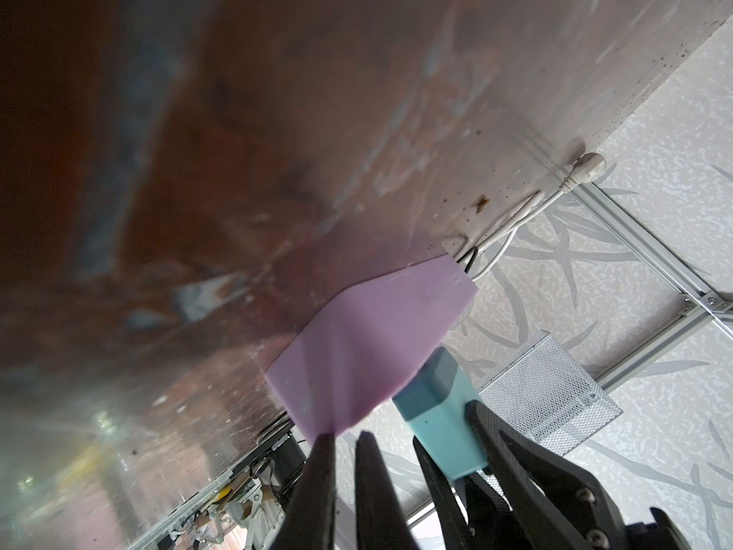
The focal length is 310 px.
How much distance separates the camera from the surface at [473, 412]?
143 millimetres.

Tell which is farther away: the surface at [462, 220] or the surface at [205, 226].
The surface at [462, 220].

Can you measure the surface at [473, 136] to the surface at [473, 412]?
116 millimetres.

